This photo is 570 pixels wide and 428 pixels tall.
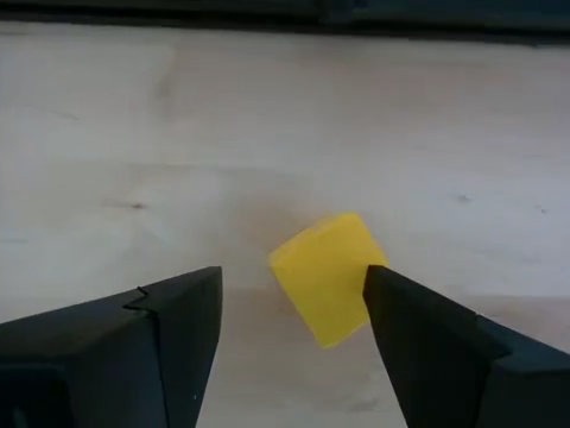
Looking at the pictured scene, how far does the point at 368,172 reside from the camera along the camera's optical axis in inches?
5.54

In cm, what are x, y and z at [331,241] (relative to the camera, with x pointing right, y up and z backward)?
(1.4, -0.8, -11.8)

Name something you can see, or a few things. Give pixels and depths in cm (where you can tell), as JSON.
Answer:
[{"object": "black frame rail", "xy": [232, 10]}, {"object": "small yellow cube", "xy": [322, 291], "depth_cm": 11.7}]

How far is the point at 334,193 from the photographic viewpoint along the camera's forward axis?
0.457ft

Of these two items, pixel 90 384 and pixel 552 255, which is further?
pixel 552 255

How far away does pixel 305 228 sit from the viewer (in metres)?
0.138

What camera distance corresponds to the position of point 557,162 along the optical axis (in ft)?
0.485

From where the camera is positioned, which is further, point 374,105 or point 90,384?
point 374,105

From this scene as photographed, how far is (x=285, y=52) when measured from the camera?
139 mm

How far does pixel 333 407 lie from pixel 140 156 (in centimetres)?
11.3

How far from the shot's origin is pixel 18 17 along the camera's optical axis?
0.129 metres

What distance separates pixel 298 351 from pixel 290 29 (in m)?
0.115

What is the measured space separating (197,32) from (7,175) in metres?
0.084

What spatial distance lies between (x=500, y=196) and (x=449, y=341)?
9.6 cm

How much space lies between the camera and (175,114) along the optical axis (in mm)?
135

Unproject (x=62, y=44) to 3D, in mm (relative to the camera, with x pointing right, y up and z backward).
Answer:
(-79, 60, -131)

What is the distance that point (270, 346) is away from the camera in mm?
136
